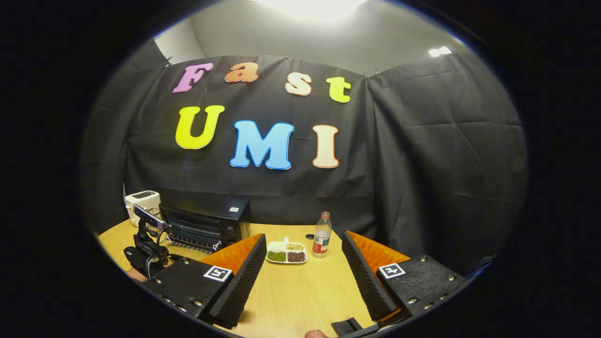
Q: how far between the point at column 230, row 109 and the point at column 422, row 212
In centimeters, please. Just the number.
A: 124.8
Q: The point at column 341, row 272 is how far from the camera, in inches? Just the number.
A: 14.6
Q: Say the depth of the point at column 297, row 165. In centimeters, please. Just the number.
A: 81.4
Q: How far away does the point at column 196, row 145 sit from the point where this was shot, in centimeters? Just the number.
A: 70.2
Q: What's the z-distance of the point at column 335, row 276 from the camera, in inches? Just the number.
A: 14.0
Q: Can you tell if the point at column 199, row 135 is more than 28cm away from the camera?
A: yes
